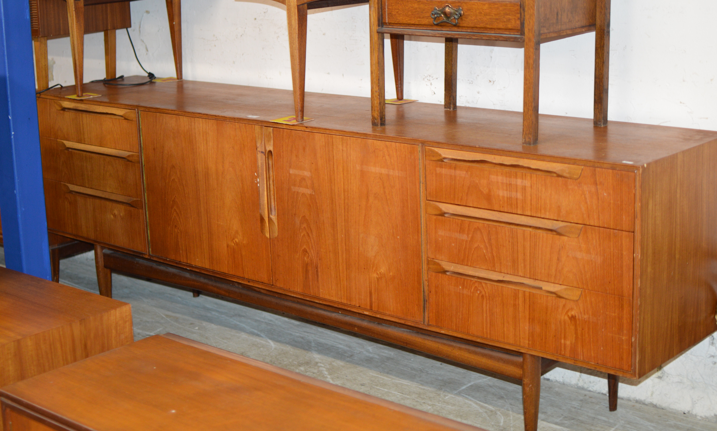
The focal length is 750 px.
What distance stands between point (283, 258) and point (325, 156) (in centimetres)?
41

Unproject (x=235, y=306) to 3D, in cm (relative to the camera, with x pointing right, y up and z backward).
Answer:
(-53, -39, -322)

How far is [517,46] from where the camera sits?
244 centimetres

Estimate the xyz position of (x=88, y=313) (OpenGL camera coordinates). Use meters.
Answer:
(-0.55, -0.20, -1.53)

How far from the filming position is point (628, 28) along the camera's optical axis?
2219 millimetres

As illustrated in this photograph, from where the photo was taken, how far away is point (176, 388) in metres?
1.19

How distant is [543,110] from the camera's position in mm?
2455

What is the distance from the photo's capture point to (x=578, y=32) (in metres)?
2.11

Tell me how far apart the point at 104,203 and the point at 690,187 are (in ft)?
7.06

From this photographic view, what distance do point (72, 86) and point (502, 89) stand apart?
1.95 metres

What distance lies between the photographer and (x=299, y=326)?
301cm

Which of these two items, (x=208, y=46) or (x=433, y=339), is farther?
(x=208, y=46)

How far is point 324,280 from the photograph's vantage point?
7.94 feet

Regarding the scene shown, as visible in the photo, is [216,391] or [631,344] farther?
[631,344]

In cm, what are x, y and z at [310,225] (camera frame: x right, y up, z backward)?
(-16, -3, -241)

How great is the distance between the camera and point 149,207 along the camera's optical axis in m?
2.83

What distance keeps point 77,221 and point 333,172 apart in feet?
4.49

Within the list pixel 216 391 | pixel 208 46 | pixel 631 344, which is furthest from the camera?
pixel 208 46

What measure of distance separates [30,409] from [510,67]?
1.85 meters

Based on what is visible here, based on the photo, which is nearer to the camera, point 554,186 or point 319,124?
point 554,186

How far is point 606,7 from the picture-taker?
2.13 metres

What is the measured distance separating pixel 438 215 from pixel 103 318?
0.96m

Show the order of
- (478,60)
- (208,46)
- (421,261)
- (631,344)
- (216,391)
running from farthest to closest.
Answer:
(208,46), (478,60), (421,261), (631,344), (216,391)
